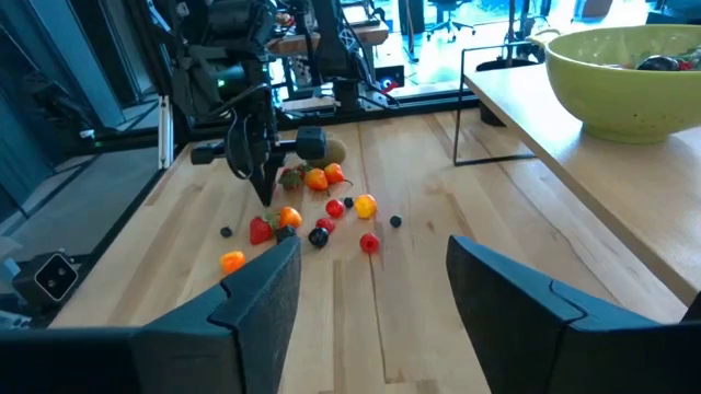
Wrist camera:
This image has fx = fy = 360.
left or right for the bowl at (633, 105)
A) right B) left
A
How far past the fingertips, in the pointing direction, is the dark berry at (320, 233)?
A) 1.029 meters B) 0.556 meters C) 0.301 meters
C
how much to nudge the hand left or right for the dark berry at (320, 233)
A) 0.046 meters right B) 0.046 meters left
B
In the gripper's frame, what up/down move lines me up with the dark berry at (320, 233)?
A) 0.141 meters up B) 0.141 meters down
B
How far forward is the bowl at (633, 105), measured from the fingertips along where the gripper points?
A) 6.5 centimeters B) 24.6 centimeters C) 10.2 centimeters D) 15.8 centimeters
D
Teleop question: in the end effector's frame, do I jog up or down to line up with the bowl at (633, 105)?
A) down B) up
B
